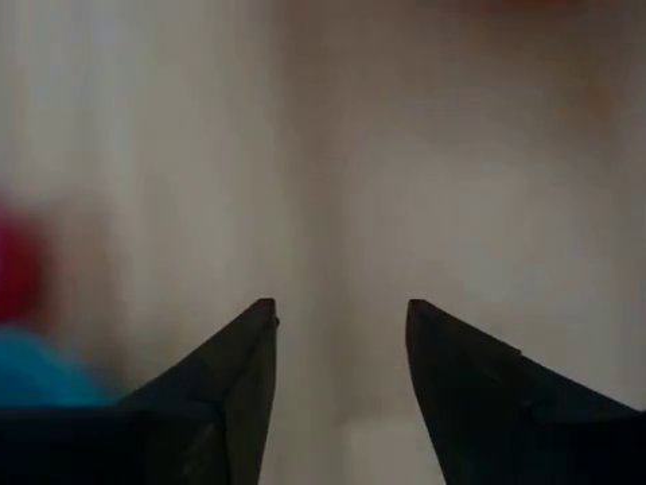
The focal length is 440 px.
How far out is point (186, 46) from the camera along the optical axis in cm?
25.9

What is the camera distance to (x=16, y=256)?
0.848 ft

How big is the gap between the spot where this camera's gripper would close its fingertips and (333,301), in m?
0.113

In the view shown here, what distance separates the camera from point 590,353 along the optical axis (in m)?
0.195

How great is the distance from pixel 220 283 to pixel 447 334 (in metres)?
0.172

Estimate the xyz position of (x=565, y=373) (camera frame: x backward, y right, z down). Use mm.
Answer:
(-197, 109, 59)

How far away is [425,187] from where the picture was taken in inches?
8.65

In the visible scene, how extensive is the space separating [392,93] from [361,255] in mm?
86

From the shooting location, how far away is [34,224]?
0.882 ft

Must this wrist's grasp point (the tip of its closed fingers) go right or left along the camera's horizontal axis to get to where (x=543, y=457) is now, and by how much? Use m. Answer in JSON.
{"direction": "right", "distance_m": 0.021}

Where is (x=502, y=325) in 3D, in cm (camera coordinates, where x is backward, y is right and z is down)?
(-20.4, 8.4, 3.9)

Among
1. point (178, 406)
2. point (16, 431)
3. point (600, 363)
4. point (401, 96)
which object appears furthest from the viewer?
point (401, 96)

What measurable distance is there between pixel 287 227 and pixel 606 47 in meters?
0.176

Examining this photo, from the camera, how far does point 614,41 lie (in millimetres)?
208

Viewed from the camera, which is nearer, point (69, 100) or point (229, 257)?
point (229, 257)

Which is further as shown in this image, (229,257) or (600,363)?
(229,257)

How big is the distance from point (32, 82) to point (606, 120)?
1.105 feet

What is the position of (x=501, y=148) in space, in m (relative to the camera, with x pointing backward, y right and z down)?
(-0.214, 0.087, -0.045)

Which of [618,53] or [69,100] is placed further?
[69,100]

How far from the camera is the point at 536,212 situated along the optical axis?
0.680ft

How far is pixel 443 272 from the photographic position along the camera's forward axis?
21.3 cm

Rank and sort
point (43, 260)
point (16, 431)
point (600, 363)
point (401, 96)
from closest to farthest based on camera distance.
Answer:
point (16, 431), point (600, 363), point (401, 96), point (43, 260)

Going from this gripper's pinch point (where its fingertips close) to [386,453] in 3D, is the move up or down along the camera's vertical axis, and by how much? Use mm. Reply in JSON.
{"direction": "down", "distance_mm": 81}

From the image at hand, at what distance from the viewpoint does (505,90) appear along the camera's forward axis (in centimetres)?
21.7

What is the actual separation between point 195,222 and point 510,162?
0.168m

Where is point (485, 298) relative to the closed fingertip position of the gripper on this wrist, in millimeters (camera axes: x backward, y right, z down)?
(-98, 69, 6)
